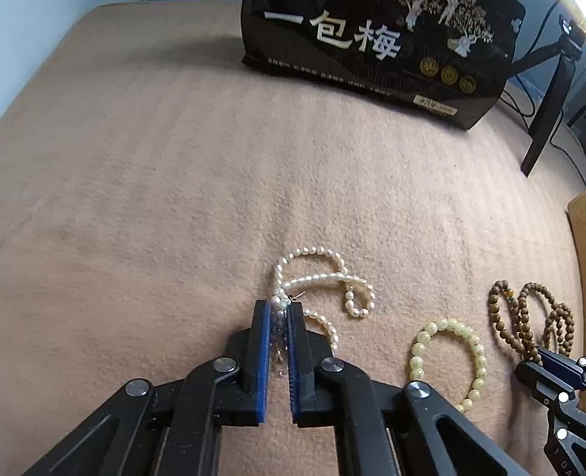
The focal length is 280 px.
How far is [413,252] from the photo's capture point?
16.1cm

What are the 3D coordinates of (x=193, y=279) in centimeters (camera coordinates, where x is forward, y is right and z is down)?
(13.5, -5.0, 2.1)

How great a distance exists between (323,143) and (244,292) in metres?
0.113

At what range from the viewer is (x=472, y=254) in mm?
169

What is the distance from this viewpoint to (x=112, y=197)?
144mm

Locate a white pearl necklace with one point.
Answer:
(323, 280)

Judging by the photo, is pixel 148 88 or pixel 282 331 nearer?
pixel 282 331

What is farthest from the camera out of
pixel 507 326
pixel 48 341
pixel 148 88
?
pixel 148 88

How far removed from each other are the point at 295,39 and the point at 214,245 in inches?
6.77

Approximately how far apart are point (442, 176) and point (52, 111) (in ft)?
1.116

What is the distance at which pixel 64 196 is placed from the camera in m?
0.138

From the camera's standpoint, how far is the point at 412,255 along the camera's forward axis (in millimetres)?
160

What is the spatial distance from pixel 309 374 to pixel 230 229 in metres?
0.094

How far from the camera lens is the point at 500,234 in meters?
0.182

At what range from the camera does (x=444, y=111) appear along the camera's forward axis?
0.214 metres

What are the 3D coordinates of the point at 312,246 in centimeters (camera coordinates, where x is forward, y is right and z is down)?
(15.2, 1.1, 0.5)

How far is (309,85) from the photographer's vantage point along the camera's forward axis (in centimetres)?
21.3

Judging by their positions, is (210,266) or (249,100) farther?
(249,100)
